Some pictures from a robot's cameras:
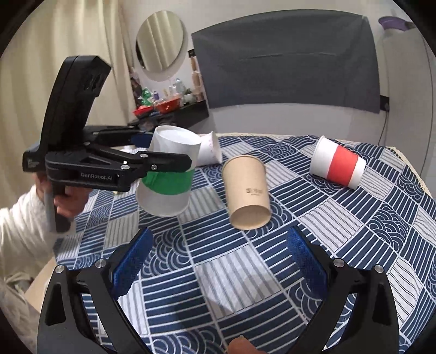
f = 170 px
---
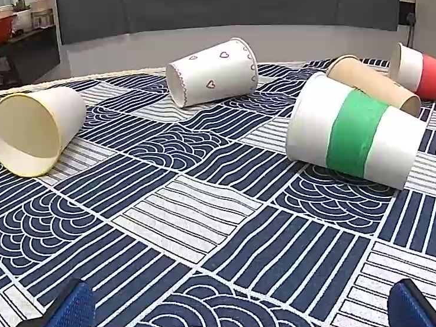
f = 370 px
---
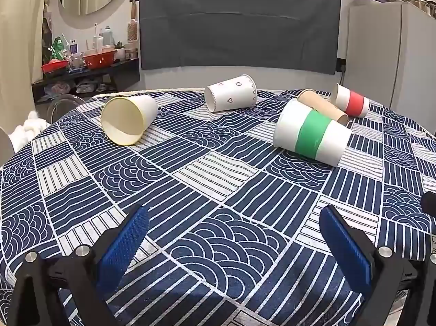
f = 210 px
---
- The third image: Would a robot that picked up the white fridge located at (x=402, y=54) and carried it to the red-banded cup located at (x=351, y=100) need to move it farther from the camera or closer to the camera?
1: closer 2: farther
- 1
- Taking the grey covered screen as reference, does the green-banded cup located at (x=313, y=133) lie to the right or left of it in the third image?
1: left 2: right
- 2
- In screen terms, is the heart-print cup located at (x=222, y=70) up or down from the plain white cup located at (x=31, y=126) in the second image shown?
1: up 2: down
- 1
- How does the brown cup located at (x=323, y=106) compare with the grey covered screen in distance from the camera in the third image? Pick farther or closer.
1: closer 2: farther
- 1
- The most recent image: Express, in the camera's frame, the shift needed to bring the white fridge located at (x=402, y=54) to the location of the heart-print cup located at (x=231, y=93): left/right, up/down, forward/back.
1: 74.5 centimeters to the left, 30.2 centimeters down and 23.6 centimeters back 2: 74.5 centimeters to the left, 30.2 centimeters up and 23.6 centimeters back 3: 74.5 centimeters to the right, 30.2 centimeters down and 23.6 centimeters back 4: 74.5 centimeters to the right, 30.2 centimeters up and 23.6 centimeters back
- 1
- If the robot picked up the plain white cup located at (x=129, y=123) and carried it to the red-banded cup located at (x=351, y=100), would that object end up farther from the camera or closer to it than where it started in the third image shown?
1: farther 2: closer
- 1
